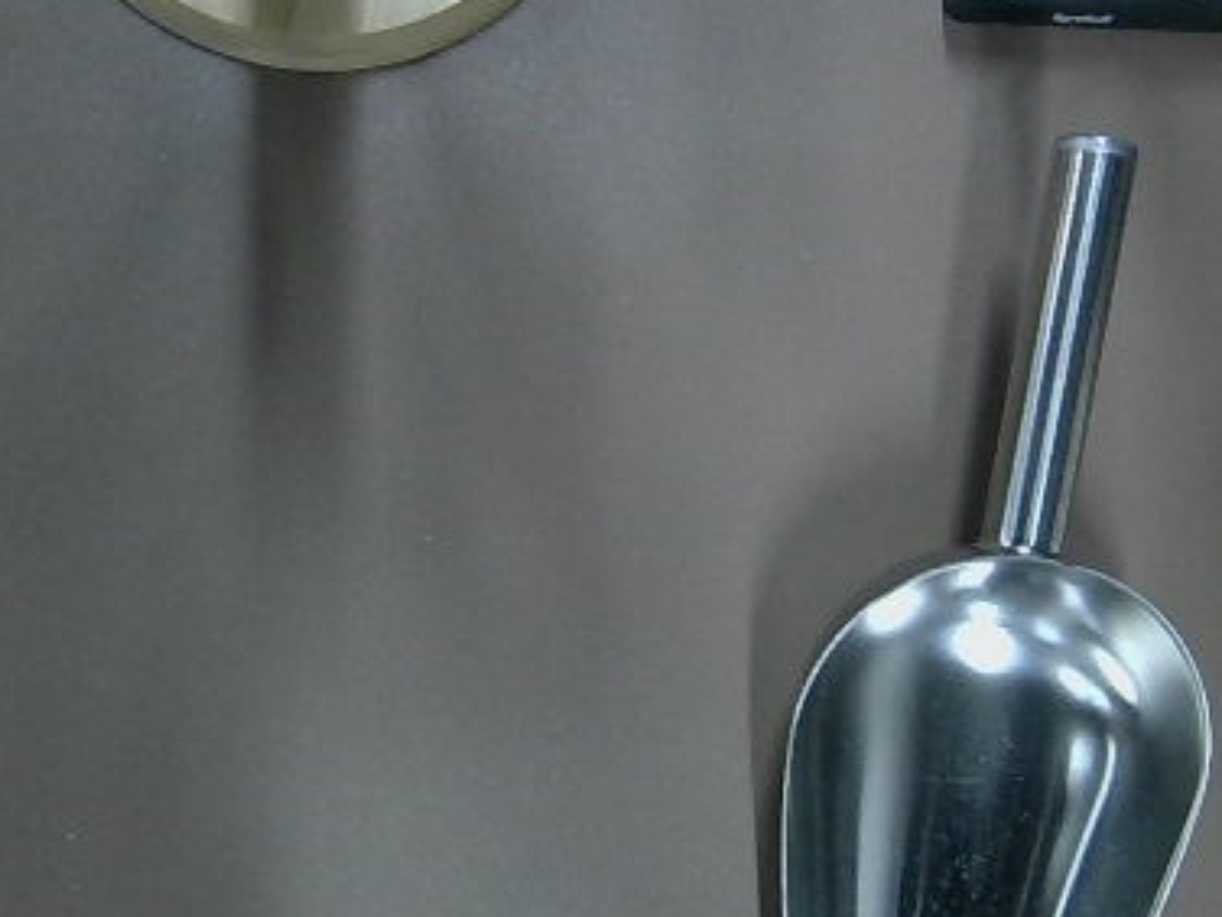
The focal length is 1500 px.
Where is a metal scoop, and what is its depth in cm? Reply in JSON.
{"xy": [999, 739], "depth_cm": 34.9}
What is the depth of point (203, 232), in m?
0.370
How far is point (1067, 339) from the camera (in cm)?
33.4
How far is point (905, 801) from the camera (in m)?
0.350
